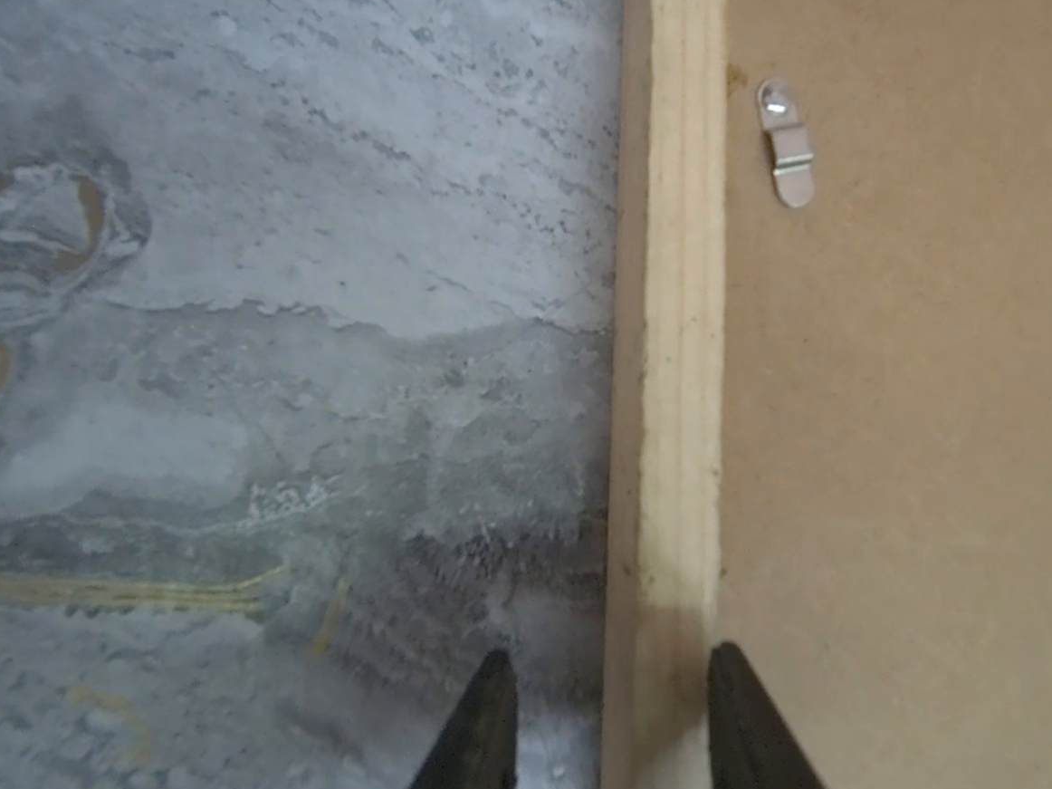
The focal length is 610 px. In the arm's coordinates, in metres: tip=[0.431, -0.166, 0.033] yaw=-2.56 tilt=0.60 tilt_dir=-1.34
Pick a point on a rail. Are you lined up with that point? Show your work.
Rail: at (685, 245)
Where the gripper would land, going straight down: (585, 648)
Offset right in the image ≈ 0.013 m
Offset up in the image ≈ 0.066 m
Image right, in the arm's axes = (cos(yaw), sin(yaw)) = (cos(-2.56), sin(-2.56)) = (-0.836, -0.549)
Image up, in the arm's axes = (-sin(yaw), cos(yaw)) = (0.549, -0.836)
Move = offset right * image right + offset up * image up = 0.013 * (-0.836, -0.549) + 0.066 * (0.549, -0.836) = (0.025, -0.062) m
Target = tip + move = (0.431, -0.166) + (0.025, -0.062) = (0.456, -0.228) m
Distance to move = sqrt(0.025^2 + (-0.062)^2) = 0.067 m
Lined up (within 0.02 m)? 0.067 >= 0.02, so no
